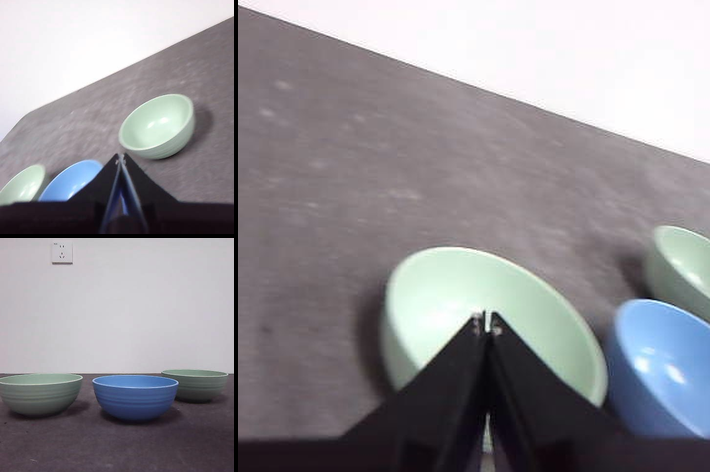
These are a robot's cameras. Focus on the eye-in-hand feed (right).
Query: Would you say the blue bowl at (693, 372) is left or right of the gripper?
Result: I'd say right.
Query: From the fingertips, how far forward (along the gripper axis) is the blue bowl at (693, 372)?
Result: Approximately 259 mm.
